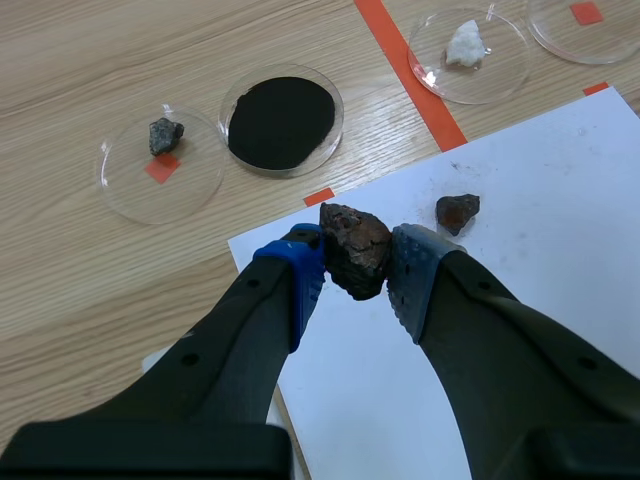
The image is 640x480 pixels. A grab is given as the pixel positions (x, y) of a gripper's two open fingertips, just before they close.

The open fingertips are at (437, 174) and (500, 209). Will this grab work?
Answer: No

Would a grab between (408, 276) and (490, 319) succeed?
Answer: No

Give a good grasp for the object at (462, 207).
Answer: [[421, 195], [483, 234]]

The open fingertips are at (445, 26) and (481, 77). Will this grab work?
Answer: Yes

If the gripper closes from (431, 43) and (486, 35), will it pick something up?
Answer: Yes

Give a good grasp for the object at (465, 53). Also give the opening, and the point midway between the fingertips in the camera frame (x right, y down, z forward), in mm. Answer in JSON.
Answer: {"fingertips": [[428, 56], [491, 43]], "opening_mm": 50, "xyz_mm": [102, -148, 292]}

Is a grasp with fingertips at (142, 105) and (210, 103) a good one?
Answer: No

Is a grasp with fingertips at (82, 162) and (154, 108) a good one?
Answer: No

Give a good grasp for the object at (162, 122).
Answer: [[140, 163], [199, 125]]

